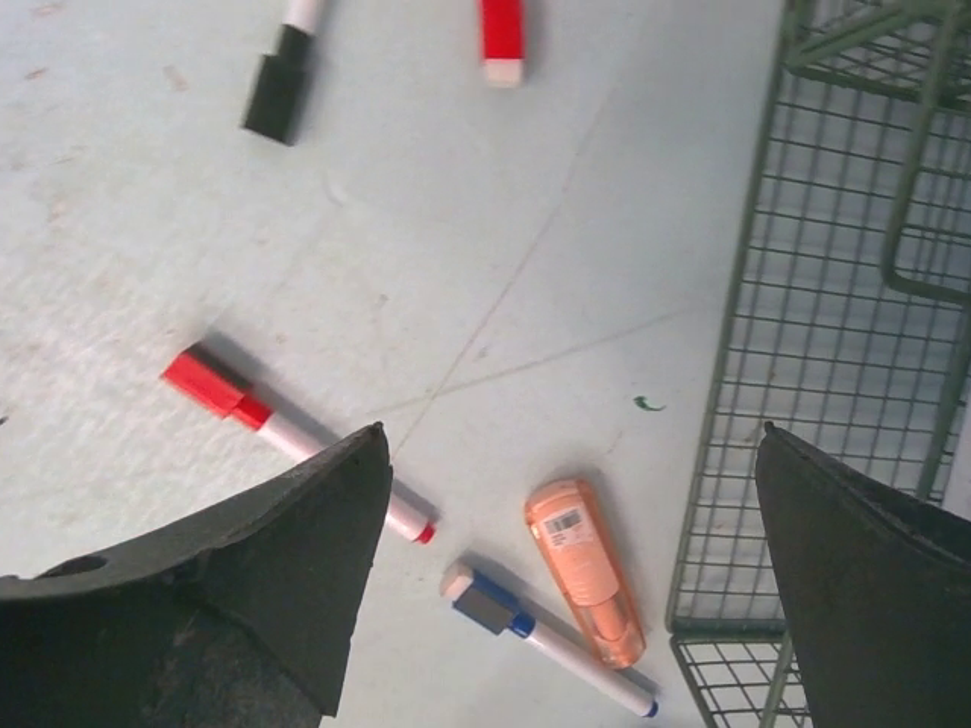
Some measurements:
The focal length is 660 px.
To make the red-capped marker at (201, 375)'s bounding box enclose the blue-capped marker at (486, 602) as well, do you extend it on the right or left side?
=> right
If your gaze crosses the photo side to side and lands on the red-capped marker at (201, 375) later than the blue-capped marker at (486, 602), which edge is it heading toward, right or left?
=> left
